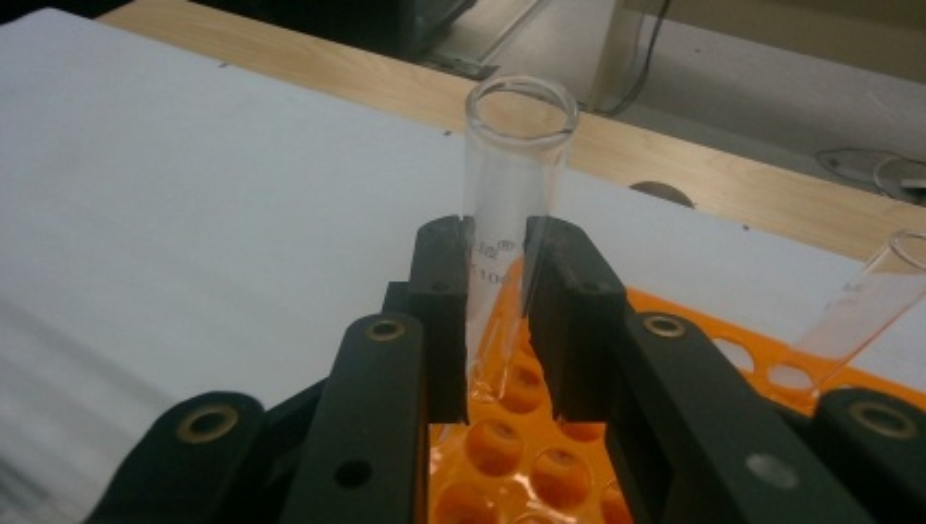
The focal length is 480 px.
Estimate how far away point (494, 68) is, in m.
1.73
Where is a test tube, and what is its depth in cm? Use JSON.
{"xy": [885, 289], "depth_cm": 12.9}
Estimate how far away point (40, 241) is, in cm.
25.9
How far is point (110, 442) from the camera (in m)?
0.20
